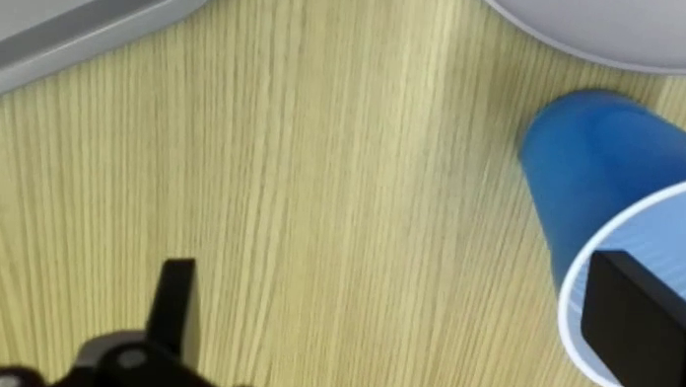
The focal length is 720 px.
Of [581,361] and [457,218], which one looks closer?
[581,361]

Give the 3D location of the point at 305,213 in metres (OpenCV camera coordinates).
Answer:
(-0.020, 0.010, 0.367)

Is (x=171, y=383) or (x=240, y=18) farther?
(x=240, y=18)

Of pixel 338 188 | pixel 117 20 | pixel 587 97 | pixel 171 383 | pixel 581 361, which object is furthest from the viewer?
pixel 338 188

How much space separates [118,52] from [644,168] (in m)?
0.223

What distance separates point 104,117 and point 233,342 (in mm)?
148

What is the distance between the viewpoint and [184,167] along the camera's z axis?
0.353 meters

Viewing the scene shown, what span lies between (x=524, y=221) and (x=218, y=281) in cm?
16.2

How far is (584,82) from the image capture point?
33.9 cm

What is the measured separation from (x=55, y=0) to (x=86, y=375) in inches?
9.78

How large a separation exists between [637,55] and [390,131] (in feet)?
0.354

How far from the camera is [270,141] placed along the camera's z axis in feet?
1.142

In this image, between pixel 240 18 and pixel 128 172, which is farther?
pixel 128 172

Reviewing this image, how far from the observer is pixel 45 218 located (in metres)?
0.365

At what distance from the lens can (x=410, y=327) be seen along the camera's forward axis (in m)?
0.402

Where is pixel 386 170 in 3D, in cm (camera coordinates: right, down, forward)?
(2.1, -1.1, 35.7)

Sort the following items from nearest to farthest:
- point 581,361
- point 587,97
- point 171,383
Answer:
point 171,383 → point 581,361 → point 587,97

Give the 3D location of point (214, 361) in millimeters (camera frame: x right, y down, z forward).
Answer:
(-75, 98, 412)

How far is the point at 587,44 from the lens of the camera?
1.046 feet

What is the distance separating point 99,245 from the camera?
1.225 feet

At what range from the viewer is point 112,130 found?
34.3 centimetres

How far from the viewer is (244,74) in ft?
1.089
